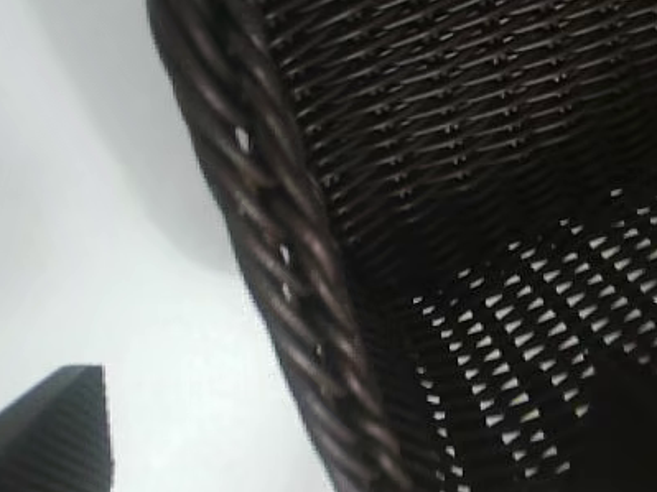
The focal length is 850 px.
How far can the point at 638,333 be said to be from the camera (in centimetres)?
27.3

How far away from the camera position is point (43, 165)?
0.235 m

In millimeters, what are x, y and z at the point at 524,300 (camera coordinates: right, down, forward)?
(68, 19, 293)

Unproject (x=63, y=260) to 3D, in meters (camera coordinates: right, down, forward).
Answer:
(-0.075, 0.004, 0.244)

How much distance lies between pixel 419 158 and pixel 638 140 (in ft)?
0.289

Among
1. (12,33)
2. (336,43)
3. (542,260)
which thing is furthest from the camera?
(542,260)

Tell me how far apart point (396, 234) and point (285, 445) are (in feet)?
0.265

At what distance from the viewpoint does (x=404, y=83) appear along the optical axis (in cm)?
26.9

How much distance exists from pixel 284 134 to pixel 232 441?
0.146 m

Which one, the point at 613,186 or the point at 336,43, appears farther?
the point at 613,186

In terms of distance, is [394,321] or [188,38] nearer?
[188,38]

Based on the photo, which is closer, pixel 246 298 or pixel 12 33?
pixel 12 33

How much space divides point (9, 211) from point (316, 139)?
91 mm

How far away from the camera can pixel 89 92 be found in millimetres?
234

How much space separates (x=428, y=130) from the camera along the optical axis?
10.90 inches

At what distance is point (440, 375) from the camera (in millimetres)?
274

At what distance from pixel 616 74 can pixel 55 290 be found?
0.200 meters

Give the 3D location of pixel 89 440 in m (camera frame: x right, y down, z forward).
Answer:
(-0.031, 0.025, 0.113)

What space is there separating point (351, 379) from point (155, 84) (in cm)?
10.7

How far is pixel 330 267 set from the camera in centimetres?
17.5

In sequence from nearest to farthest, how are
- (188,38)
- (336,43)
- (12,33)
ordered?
(188,38)
(12,33)
(336,43)

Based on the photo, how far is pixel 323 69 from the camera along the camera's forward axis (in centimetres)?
25.8

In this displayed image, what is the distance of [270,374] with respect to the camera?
0.281m
